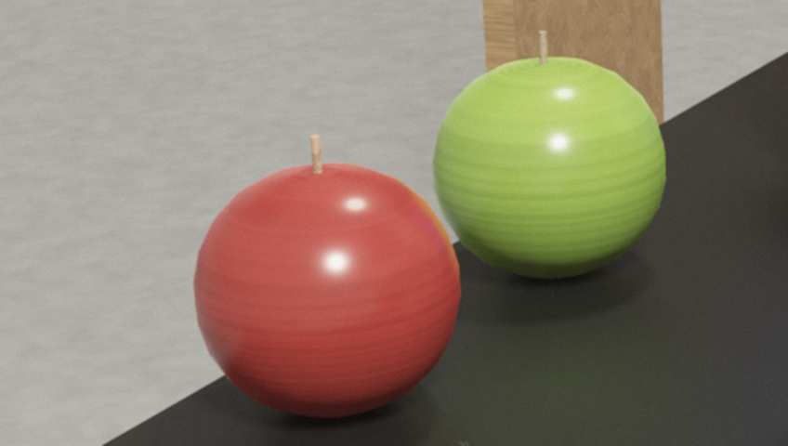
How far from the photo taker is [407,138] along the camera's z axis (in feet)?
13.77

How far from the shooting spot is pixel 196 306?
58.1 centimetres

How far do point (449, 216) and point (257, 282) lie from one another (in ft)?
0.44

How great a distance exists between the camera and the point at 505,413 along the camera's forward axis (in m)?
0.59

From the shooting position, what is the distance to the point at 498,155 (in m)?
0.66

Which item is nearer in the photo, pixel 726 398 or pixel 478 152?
pixel 726 398

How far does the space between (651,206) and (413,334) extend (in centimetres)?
13.8

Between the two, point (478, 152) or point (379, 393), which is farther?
point (478, 152)

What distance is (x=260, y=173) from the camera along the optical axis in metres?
4.03

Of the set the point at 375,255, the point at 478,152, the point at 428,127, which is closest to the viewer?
the point at 375,255

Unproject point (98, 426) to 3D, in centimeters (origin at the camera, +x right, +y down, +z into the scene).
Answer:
(-40.8, 28.0, 290.4)

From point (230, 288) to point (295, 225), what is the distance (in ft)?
0.08

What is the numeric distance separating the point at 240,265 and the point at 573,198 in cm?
13.4

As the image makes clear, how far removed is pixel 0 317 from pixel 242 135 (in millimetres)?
1056

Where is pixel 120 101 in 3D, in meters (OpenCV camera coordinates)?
(-0.602, -0.267, 4.633)

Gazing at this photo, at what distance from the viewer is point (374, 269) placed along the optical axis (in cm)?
55.7

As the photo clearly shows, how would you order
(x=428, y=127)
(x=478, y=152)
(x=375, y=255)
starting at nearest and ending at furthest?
(x=375, y=255) → (x=478, y=152) → (x=428, y=127)

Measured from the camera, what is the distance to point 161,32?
5.29 metres

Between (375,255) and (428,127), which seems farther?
(428,127)

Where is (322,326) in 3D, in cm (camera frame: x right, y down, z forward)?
(-1.9, 2.7, 55.4)

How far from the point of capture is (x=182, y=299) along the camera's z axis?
3.38 metres

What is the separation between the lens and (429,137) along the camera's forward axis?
4.19m

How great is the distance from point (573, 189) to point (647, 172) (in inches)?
1.10
